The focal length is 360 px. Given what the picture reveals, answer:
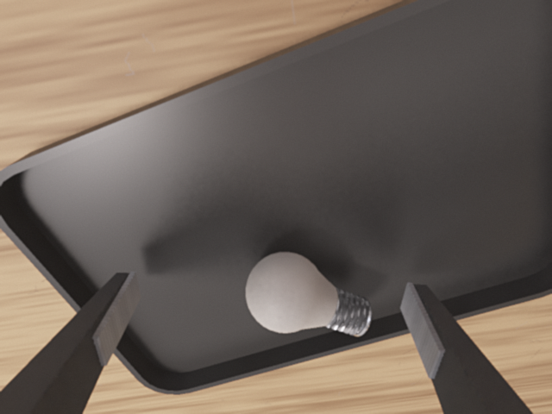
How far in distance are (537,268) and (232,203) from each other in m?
0.12

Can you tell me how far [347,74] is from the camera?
0.10 meters

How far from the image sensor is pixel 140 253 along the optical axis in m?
0.12

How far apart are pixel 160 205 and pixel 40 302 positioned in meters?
0.07

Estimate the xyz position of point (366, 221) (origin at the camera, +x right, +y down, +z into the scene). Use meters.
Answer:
(0.031, 0.005, 0.122)

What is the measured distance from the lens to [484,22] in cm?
9.3

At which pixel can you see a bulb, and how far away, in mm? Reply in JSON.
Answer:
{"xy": [302, 297], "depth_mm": 107}

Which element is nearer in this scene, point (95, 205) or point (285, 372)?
point (95, 205)

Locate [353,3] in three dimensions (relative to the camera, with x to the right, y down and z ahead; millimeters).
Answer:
(20, -53, 93)

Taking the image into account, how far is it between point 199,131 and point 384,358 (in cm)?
12.9

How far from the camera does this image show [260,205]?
118mm

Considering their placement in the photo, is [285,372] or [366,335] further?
[285,372]

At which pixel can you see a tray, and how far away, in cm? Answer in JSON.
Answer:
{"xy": [313, 178], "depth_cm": 11.4}

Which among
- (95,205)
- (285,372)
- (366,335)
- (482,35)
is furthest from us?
(285,372)

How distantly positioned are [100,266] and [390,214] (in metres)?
0.10

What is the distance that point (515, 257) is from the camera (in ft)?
0.43

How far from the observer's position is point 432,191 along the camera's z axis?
117mm

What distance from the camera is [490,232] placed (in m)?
0.13

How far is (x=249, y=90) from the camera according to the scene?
10.0 centimetres
